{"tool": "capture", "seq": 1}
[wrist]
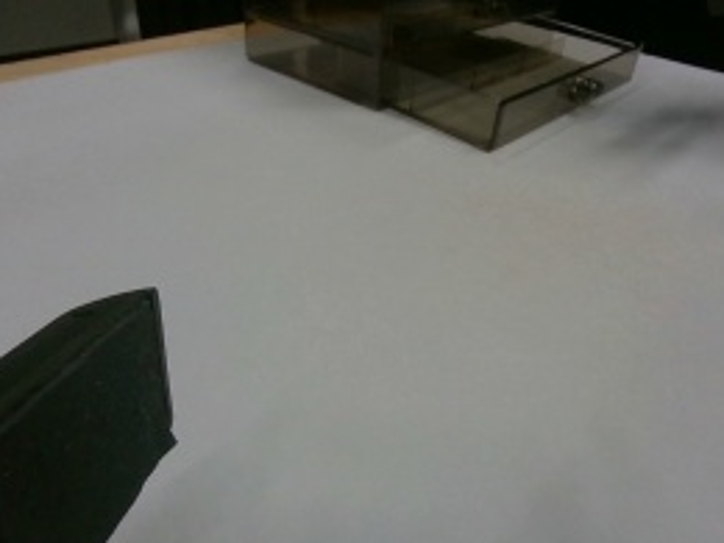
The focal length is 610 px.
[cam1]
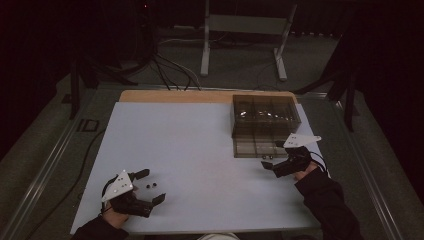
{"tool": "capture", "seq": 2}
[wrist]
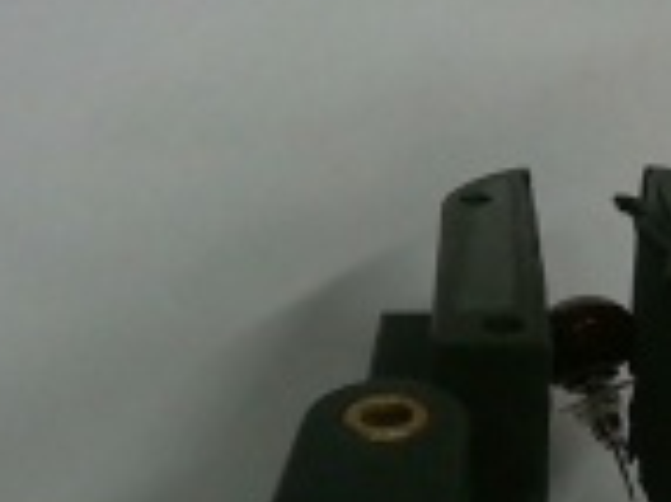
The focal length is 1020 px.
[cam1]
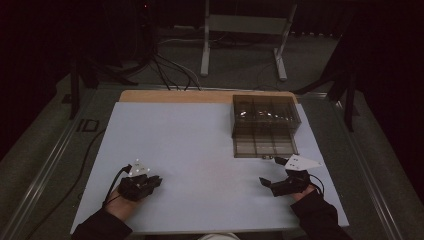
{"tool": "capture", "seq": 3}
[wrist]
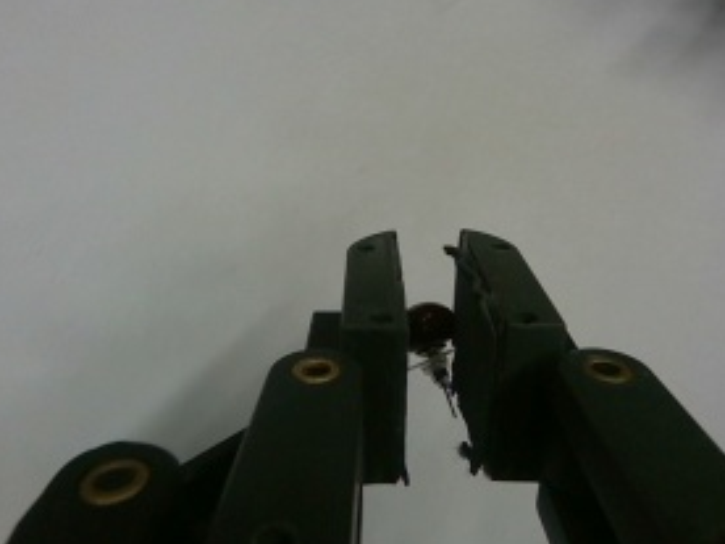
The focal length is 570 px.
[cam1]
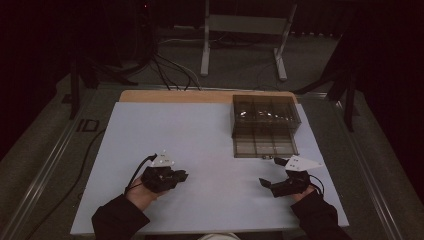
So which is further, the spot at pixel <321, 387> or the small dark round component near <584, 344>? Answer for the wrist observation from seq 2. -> spot at pixel <321, 387>
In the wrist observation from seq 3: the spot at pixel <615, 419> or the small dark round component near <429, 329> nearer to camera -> spot at pixel <615, 419>
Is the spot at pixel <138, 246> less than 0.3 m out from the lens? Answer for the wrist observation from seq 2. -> yes
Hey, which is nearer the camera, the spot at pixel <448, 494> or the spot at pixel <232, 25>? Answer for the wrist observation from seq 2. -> spot at pixel <448, 494>
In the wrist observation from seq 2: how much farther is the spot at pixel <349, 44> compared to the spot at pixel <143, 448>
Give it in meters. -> 0.022
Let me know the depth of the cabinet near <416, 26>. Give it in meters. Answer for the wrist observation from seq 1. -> 0.392
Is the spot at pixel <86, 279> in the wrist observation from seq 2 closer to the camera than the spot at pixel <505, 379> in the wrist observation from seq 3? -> no
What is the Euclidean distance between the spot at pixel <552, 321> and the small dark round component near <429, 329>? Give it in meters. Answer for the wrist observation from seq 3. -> 0.026
